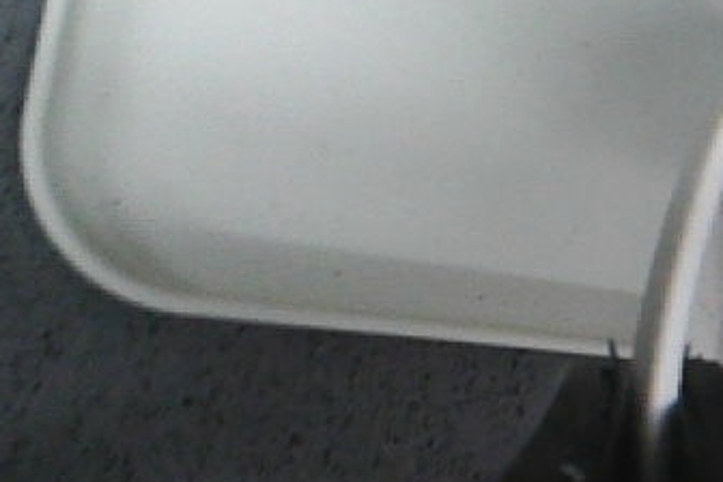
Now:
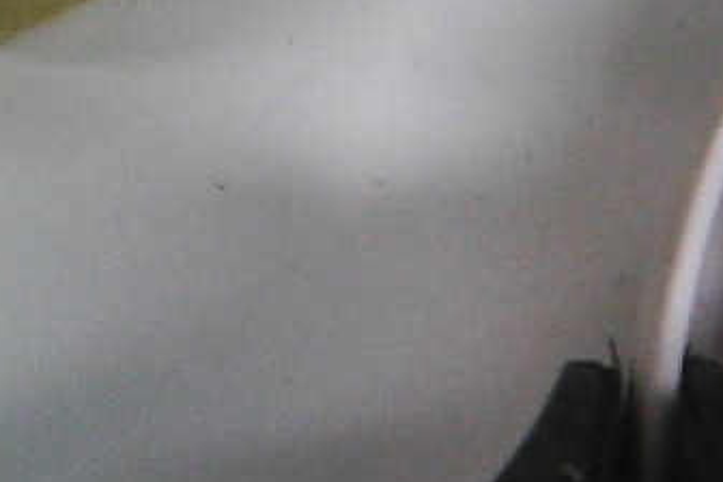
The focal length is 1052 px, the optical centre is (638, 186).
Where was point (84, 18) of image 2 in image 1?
out of view
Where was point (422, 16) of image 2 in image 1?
out of view
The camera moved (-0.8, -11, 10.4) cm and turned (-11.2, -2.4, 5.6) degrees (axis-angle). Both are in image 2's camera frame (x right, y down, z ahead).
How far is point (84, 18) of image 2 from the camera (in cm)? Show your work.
In image 1: out of view, so can't triangulate
Estimated depth ≈ 14.2 cm
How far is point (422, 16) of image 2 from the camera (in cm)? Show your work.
In image 1: out of view, so can't triangulate
Estimated depth ≈ 17.7 cm
